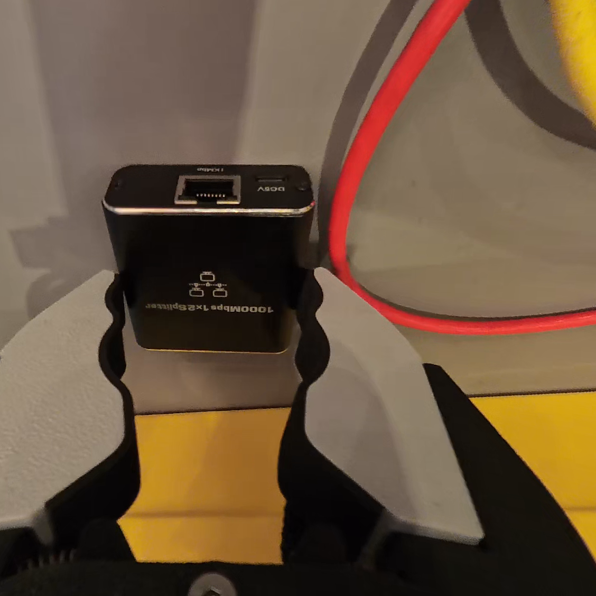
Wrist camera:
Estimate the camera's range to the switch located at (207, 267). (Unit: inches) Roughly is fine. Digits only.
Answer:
5
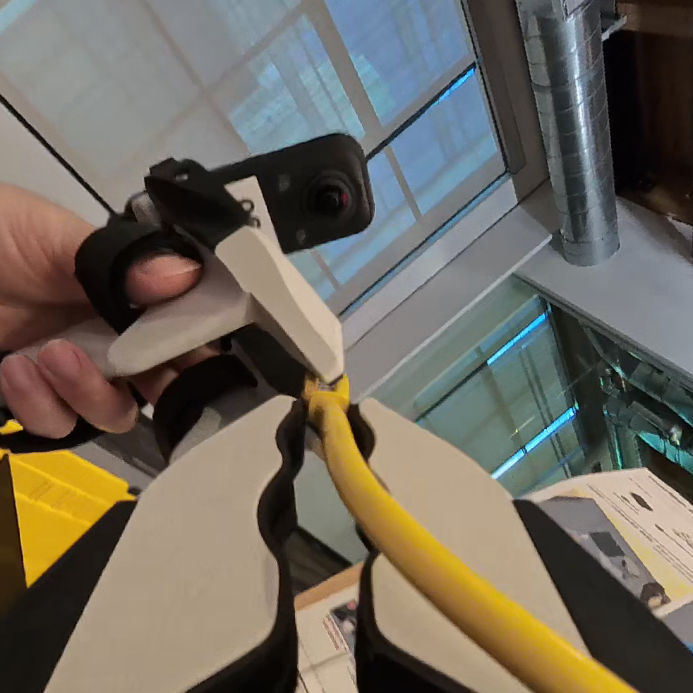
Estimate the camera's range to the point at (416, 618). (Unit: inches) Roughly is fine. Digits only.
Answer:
3
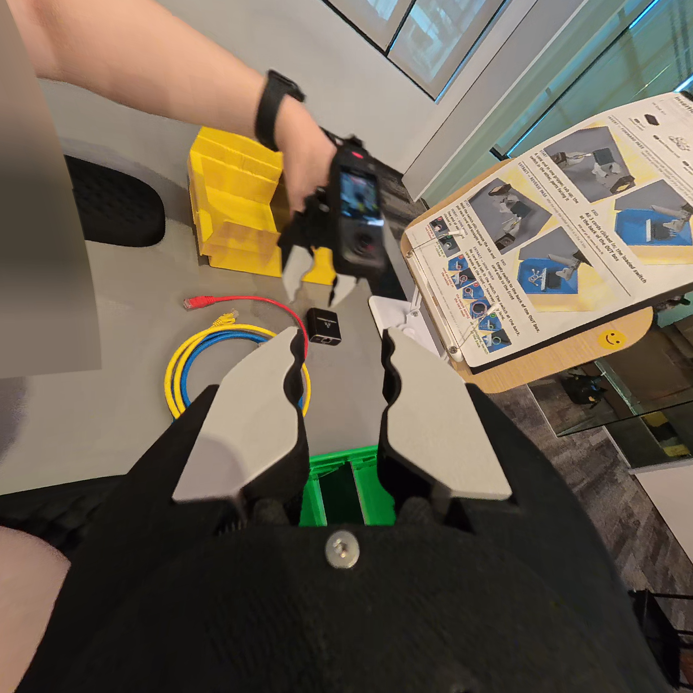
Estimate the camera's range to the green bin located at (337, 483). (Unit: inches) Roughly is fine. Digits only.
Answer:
13
